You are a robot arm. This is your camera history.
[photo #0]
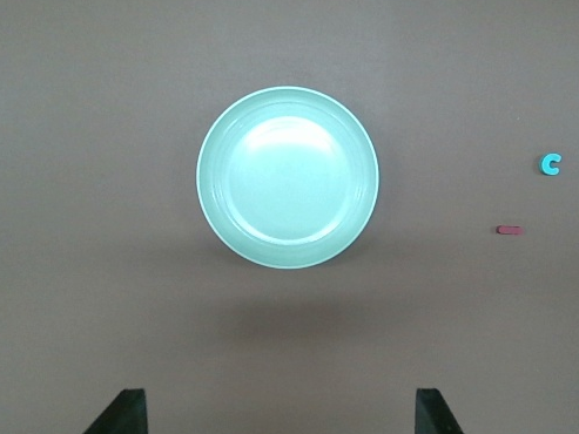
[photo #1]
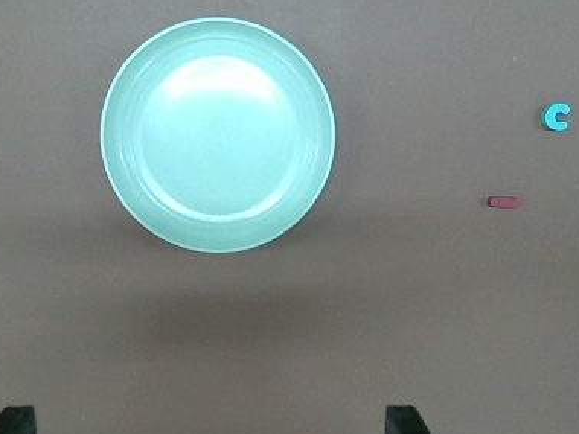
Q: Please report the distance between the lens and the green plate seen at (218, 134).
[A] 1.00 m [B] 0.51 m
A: B
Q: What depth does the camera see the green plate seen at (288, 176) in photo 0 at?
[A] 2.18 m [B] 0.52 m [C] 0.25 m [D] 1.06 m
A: B
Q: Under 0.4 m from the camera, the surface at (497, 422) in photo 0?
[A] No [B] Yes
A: A
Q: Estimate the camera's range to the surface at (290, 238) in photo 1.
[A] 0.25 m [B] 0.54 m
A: B
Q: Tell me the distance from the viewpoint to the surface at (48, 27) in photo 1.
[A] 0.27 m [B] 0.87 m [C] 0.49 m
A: C
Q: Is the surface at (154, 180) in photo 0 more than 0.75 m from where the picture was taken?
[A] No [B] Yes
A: A
